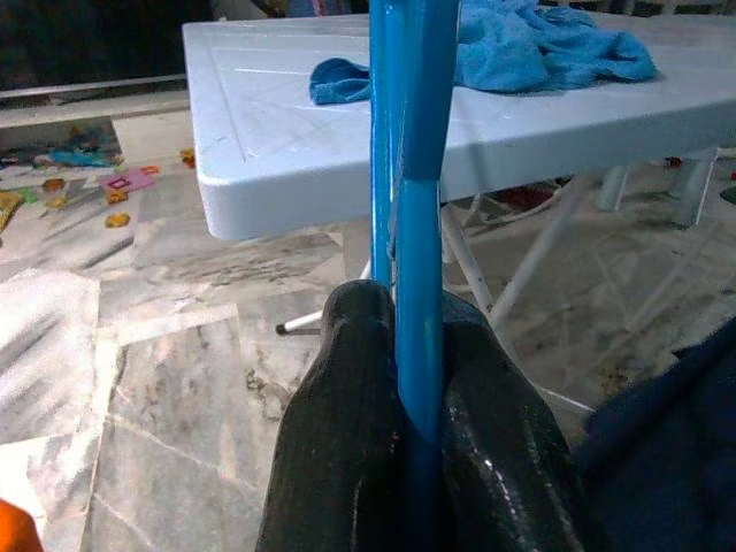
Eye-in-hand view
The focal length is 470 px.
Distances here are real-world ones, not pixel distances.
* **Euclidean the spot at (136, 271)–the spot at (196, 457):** 77.0cm
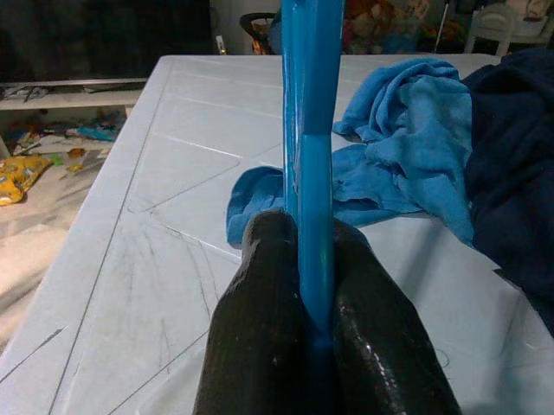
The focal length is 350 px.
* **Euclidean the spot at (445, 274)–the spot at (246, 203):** 13.5cm
